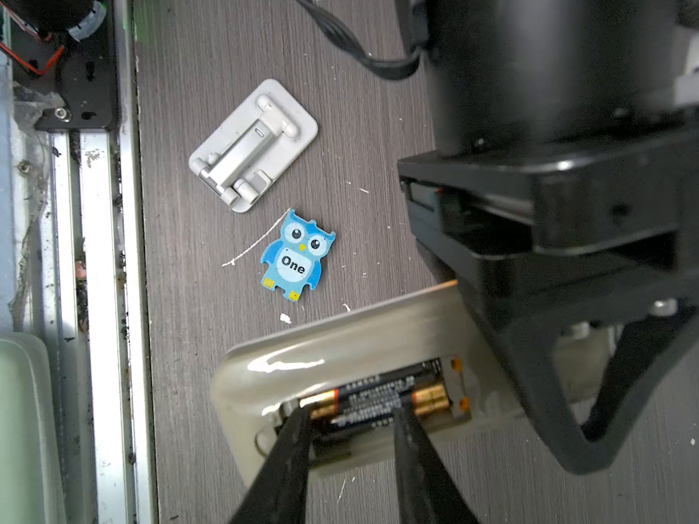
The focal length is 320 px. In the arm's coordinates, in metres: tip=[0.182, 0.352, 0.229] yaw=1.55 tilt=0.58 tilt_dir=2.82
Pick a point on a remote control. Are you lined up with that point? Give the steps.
Remote control: at (353, 331)
Where the gripper would land: (347, 413)
Error right in the image ≈ 0.001 m
Error up in the image ≈ 0.024 m
Image right, in the arm's axes = (cos(yaw), sin(yaw)) = (cos(1.55), sin(1.55)) = (0.021, 1.000)
Image up, in the arm's axes = (-sin(yaw), cos(yaw)) = (-1.000, 0.021)
Move = error right * image right + error up * image up = 0.001 * (0.021, 1.000) + 0.024 * (-1.000, 0.021) = (-0.024, 0.002) m
Target = tip + move = (0.182, 0.352) + (-0.024, 0.002) = (0.158, 0.354) m
Length of the move = sqrt((-0.024)^2 + 0.002^2) = 0.024 m
Lined up (within 0.02 m)? 0.024 >= 0.02, so no
